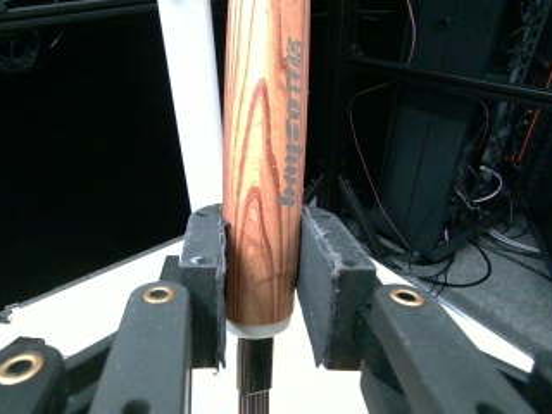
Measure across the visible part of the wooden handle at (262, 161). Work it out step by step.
Actual size ≈ 1.9 cm
Opposite edges: (225, 161), (305, 163)
Apparent size = sqrt((305 - 225)^2 + (163 - 161)^2) = 80 px
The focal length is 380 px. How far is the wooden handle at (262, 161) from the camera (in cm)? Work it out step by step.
Depth = focal length * actual size / apparent size = 380 * 1.9 / 80 = 9.0 cm
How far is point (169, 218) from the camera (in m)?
1.313
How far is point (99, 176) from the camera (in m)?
1.122
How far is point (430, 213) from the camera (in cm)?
138.0
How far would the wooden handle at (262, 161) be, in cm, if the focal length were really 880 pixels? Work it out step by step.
Depth = focal length * actual size / apparent size = 880 * 1.9 / 80 = 20.9 cm
